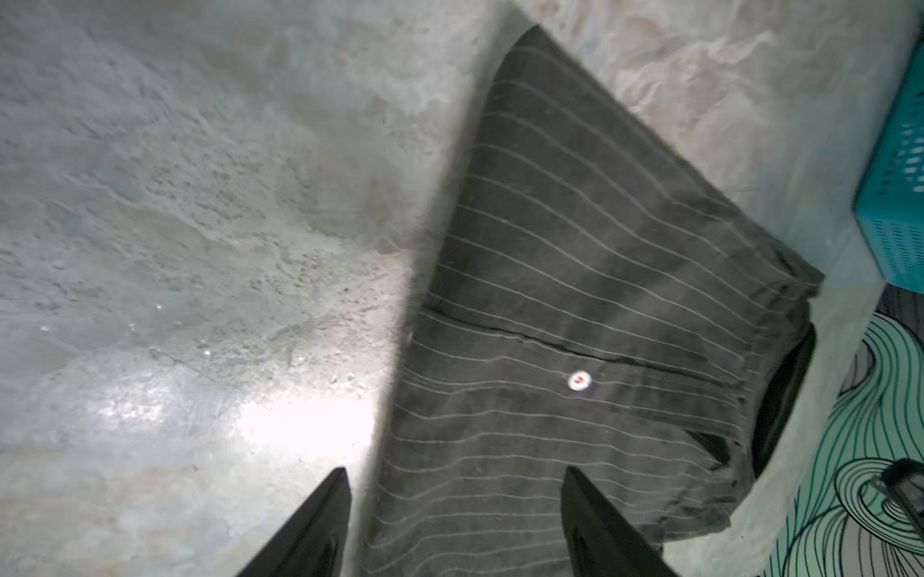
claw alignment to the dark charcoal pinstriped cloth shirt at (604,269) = Right by 0.075 m / up by 0.027 m
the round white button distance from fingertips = 0.101 m
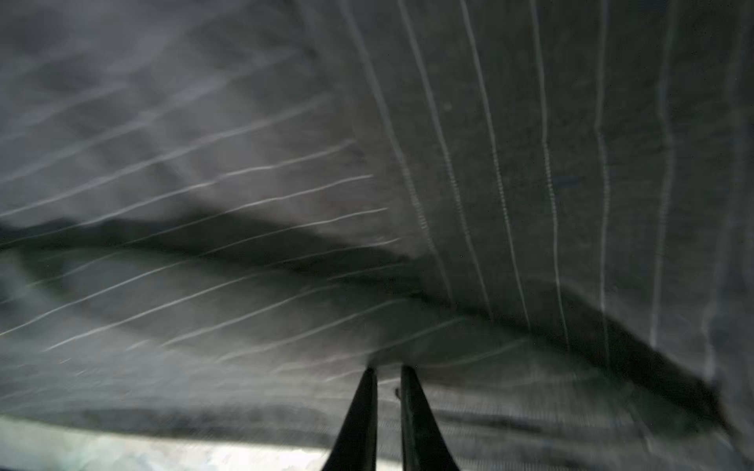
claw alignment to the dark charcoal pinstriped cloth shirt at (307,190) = Left by 0.023 m / up by 0.061 m
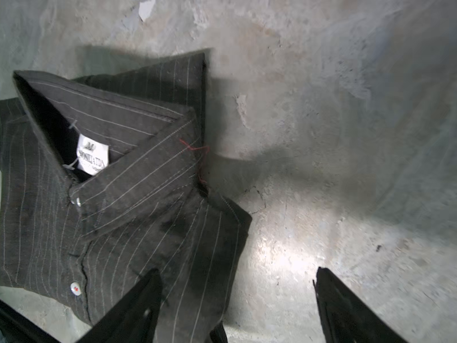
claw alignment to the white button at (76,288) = Left by 0.135 m / down by 0.072 m
